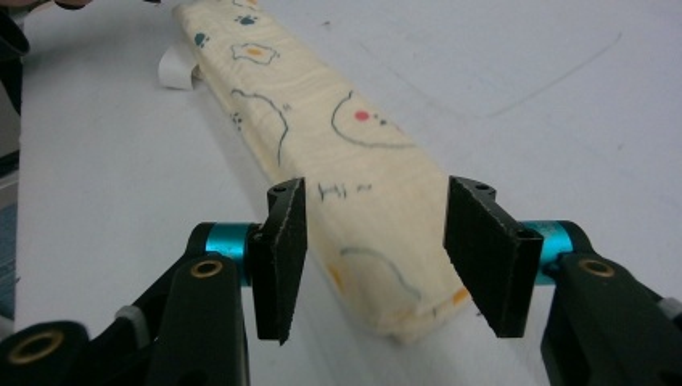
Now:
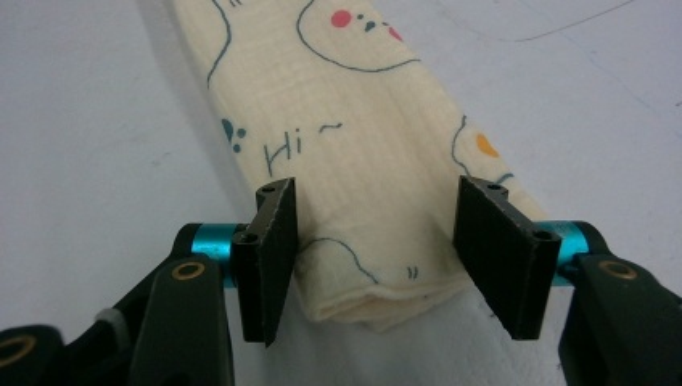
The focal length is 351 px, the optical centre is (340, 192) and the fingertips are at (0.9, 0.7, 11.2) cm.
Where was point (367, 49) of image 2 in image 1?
[382, 134]
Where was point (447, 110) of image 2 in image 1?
[439, 179]
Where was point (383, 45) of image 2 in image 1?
[394, 134]
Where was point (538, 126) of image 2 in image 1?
[510, 180]
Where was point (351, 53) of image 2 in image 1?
[371, 136]
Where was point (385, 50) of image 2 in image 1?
[395, 136]
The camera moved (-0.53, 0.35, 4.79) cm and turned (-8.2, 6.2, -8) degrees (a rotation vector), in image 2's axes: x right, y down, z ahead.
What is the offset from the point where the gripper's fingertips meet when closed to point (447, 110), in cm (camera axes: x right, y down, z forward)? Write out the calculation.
Same point in image 1: (439, 179)
Lens distortion: small
With the camera's turn undone = (439, 179) rotated by (8.2, -6.2, 8) degrees = (404, 140)
Disparity in x = 404 - 447 = -43 px
Pixels from centre = 404 - 340 = 64 px
Depth = (focal length * move right - pixels from centre * move ahead) / disparity = (351 * (-0.53) - 64 * 4.79) / (-43) = (-186.03 - 306.56) / (-43) = -492.59 / (-43) = 11.5 cm
Right of the camera = (x - centre x) * depth / focal length = (447 - 340) * 11.5 / 351 = 3.5 cm
Down from the camera = (y - centre y) * depth / focal length = (110 - 192) * 11.5 / 351 = -2.7 cm
From the fingertips = (right, down, depth) - fingertips = (3.5, -2.7, 11.5) - (0.9, 0.7, 11.2) = (2.6, -3.4, 0.3) cm
Is that point where the fingertips would close? no
